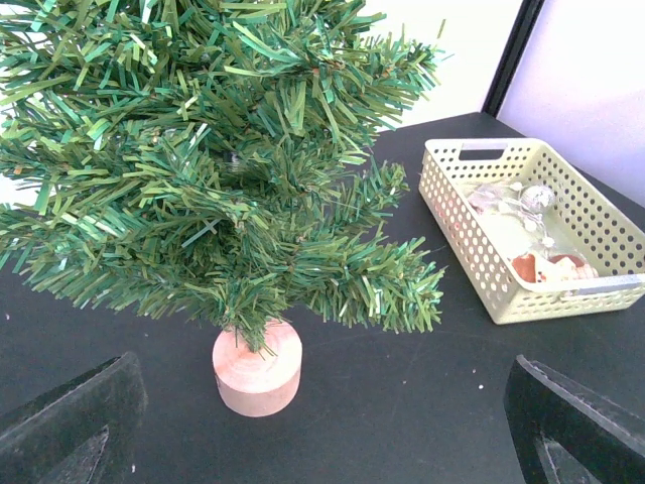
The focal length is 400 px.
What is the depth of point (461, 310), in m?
0.48
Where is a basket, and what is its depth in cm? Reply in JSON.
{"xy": [608, 239], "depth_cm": 54.9}
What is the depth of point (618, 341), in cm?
46.2
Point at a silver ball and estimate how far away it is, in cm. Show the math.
Location: (538, 197)
Opposite edges: (527, 187), (549, 209)
Size in the image = √((549 - 527)² + (209 - 187)²) = 31 px
True size ≈ 4.8 cm
Distance from the camera = focal length · true size / size in the image = 400 · 4.8 / 31 = 61.9 cm
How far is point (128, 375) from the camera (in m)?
0.09
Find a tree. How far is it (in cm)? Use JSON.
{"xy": [188, 133], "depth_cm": 17.0}
